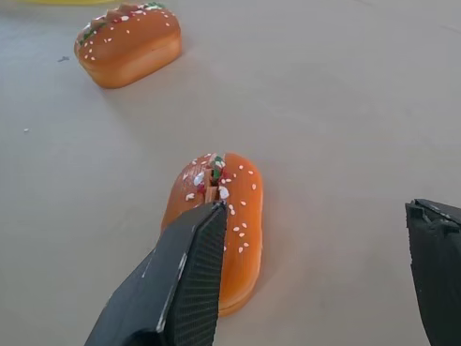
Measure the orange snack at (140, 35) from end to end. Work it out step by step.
Real size ≈ 7.5 cm
Edges: (82, 66), (175, 17)
Size in the image = √((175 - 82)² + (66 - 17)²) = 105 px
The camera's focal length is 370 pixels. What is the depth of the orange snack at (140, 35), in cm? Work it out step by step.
Depth = focal length × real size / size in the image = 370 × 7.5 / 105 = 26.4 cm
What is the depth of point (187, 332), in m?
0.066
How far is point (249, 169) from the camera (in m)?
0.173
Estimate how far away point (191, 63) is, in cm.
29.0
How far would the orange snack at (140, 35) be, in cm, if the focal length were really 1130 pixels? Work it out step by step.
Depth = focal length × real size / size in the image = 1130 × 7.5 / 105 = 80.7 cm
